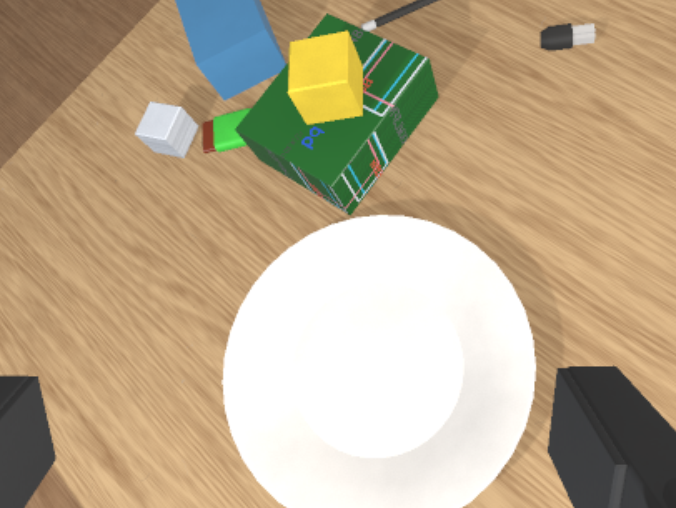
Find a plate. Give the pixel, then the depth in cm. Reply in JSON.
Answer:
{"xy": [378, 375], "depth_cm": 41.0}

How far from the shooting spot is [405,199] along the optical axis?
0.46 m

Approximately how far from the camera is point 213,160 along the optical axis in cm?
51.7

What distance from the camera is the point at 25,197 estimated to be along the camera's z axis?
22.15 inches

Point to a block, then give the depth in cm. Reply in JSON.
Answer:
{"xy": [325, 79], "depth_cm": 40.2}

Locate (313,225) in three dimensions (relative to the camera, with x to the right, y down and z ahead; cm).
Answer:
(-1.8, -2.1, 46.9)

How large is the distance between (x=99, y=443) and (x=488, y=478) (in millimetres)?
275

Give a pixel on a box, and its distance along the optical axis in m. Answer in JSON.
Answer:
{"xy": [345, 144], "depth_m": 0.429}

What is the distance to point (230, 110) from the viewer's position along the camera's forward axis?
531 mm

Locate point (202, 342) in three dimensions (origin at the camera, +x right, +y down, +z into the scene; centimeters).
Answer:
(-9.8, 6.4, 46.1)

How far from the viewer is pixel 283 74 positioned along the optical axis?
46.6 centimetres

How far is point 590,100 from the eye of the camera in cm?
44.1

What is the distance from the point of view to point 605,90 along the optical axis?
440mm

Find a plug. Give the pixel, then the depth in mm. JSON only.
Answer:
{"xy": [566, 35], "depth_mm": 449}

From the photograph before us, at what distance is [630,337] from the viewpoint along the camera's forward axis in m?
0.38
